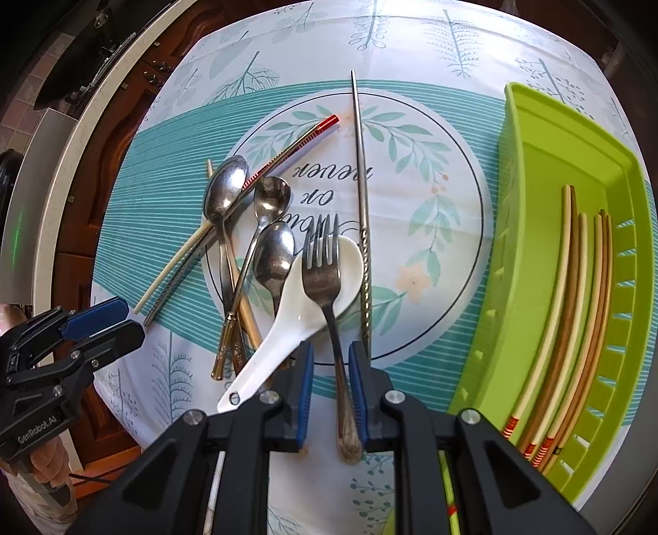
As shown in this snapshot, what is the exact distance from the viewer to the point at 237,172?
16.4cm

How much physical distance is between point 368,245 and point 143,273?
0.713 feet

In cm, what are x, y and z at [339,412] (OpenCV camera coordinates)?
(0.6, 7.6, 13.4)

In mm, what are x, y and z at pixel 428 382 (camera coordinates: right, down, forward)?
(56, 56, 127)

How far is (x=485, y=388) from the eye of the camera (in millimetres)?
78

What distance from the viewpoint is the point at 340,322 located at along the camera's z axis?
0.472 ft

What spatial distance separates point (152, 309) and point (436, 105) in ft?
0.931

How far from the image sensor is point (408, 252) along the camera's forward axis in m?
0.136

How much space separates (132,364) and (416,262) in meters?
0.293

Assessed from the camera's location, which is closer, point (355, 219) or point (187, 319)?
point (355, 219)

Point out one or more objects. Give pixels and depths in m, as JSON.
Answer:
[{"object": "fork", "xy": [323, 264], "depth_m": 0.130}, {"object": "green tray", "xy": [535, 206], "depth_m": 0.110}, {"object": "white ceramic spoon", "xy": [304, 305], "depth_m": 0.140}, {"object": "long metal chopstick", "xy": [362, 206], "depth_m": 0.142}]

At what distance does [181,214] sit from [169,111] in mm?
191

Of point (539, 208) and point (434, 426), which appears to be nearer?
point (434, 426)

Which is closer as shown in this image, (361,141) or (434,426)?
(434,426)

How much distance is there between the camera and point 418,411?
0.070m

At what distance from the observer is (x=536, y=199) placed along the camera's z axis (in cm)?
11.0

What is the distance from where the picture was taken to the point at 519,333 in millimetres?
111

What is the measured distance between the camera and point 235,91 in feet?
0.618
